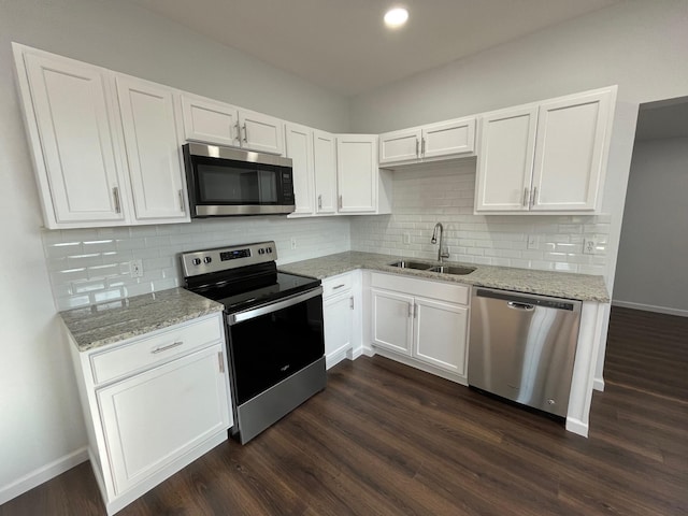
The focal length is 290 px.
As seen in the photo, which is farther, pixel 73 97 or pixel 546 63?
pixel 546 63

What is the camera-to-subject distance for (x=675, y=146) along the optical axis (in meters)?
3.74

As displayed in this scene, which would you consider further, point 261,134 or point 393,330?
point 393,330

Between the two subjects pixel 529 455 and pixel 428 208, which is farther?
pixel 428 208

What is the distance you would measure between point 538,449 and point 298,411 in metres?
1.64

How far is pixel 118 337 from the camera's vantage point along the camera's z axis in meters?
1.36

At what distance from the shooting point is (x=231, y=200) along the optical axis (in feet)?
6.67

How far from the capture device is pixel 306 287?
2209mm

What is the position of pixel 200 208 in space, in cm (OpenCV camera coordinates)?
(-93, -32, 186)

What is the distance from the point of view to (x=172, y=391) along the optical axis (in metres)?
1.60

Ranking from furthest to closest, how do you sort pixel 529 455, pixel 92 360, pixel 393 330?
1. pixel 393 330
2. pixel 529 455
3. pixel 92 360

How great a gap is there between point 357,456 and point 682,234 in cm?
512

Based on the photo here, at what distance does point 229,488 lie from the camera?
162 centimetres

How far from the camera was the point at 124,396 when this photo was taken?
1435 mm

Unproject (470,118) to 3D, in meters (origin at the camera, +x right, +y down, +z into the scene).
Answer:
(1.05, -1.15, 2.38)

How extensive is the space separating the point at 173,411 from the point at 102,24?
2.34 meters

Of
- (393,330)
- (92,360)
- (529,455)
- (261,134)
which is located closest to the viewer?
(92,360)

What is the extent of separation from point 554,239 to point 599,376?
1.20 m

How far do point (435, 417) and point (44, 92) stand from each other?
2.98 metres

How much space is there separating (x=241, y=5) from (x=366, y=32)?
0.90m

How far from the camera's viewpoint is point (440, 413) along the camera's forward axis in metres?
2.17

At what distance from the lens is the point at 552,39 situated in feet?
7.24

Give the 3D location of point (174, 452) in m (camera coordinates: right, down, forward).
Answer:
(-0.98, 1.12, 1.66)
